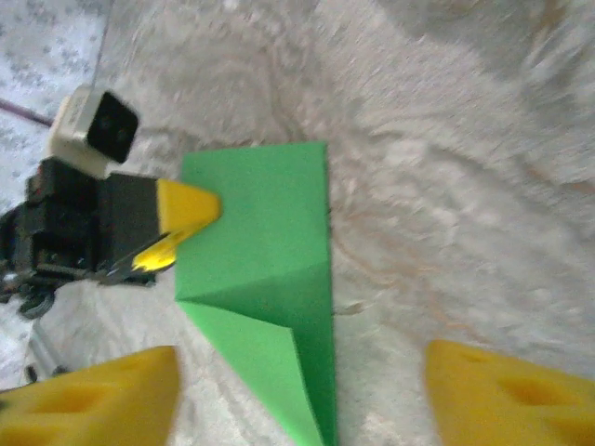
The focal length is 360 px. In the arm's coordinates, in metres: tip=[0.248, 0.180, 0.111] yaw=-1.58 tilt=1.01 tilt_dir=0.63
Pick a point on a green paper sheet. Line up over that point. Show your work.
Green paper sheet: at (253, 273)
Going straight down, the gripper lands at: (455, 347)
Gap right in the image ≈ -0.107 m
Gap up in the image ≈ 0.045 m
Image right, in the arm's axes = (cos(yaw), sin(yaw)) = (cos(-1.58), sin(-1.58)) = (-0.009, -1.000)
Image up, in the arm's axes = (-sin(yaw), cos(yaw)) = (1.000, -0.009)
Move = gap right · image right + gap up · image up = -0.107 · (-0.009, -1.000) + 0.045 · (1.000, -0.009) = (0.046, 0.107) m
Goal = tip + move = (0.248, 0.180) + (0.046, 0.107) = (0.294, 0.287) m
Length of the move = √(0.046² + 0.107²) = 0.116 m
Lined up before the move (within 0.02 m)? 0.116 ≥ 0.02, so no
